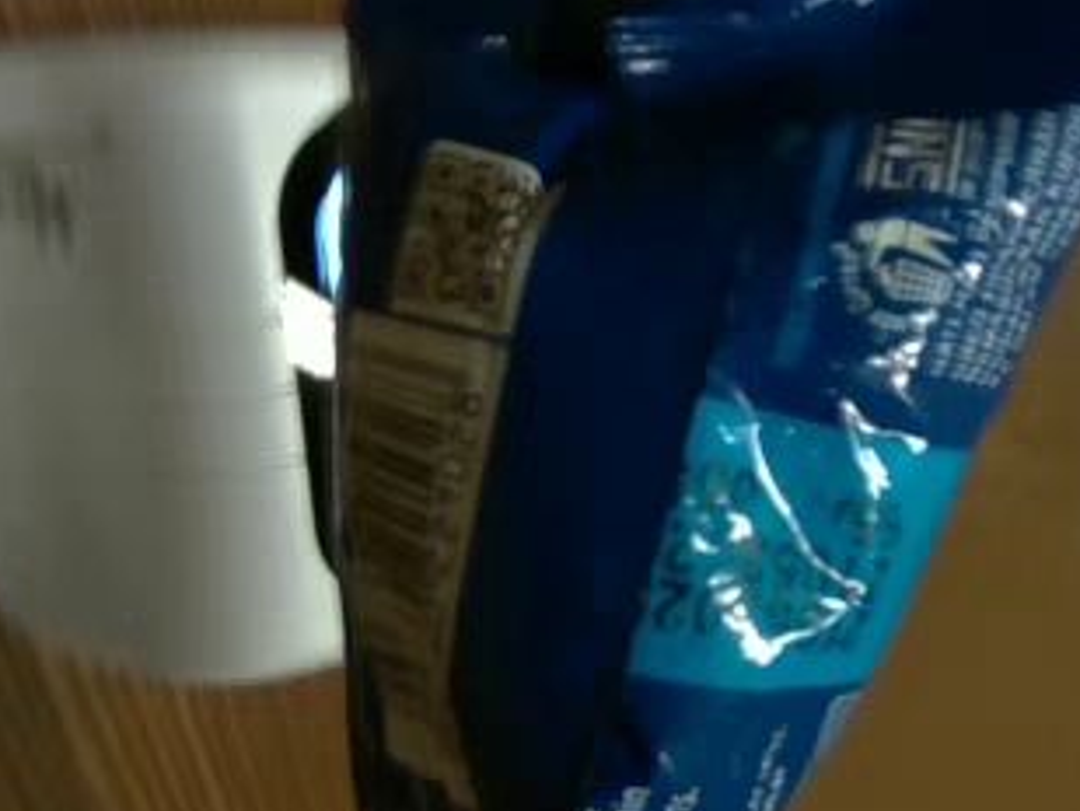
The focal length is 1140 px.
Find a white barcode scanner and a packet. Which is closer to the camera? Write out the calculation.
White barcode scanner: at (85, 155), depth ~ 15.7 cm
Packet: at (721, 197), depth ~ 6.9 cm
Comparison: 6.9 < 15.7
Answer: packet
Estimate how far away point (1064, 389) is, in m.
0.253
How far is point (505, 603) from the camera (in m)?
0.078
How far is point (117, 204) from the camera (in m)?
0.157
